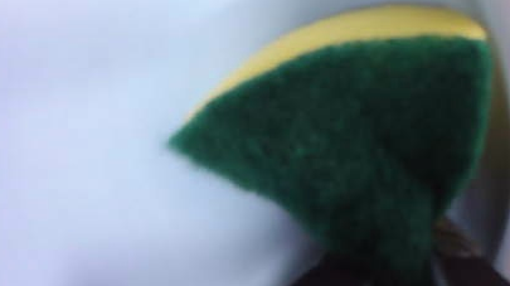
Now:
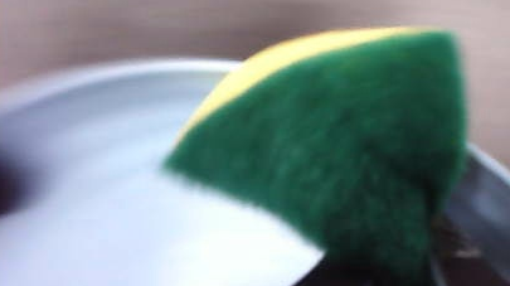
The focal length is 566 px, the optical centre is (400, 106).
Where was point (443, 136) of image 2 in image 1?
moved
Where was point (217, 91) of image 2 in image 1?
moved
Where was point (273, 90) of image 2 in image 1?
moved
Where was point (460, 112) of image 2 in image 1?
moved
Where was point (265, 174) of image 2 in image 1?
moved
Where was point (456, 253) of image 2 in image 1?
on the gripper
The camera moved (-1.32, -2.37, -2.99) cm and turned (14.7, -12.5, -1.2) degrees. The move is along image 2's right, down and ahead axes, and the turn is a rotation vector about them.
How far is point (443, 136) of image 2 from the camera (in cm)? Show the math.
Same point in image 1: it moved, so can't triangulate
Estimated depth ≈ 10.3 cm
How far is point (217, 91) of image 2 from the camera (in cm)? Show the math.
Same point in image 1: it moved, so can't triangulate
Estimated depth ≈ 11.3 cm
